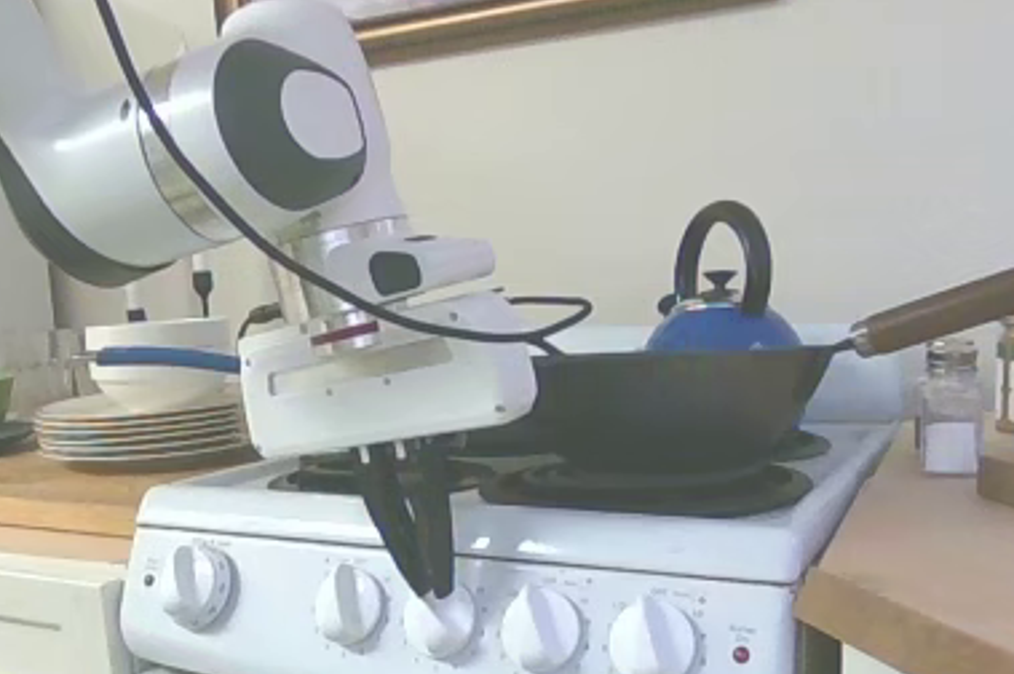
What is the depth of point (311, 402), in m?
0.645
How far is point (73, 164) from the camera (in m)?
0.523
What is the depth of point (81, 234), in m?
0.538
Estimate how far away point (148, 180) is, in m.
0.510
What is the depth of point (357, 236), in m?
0.587
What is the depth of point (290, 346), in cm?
64.4
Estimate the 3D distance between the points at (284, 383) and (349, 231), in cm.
11.9
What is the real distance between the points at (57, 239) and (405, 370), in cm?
19.5
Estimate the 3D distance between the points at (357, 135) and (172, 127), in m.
0.097
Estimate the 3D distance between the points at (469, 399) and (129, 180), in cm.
20.7
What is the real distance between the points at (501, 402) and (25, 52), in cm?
29.7
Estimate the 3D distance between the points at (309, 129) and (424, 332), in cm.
13.2
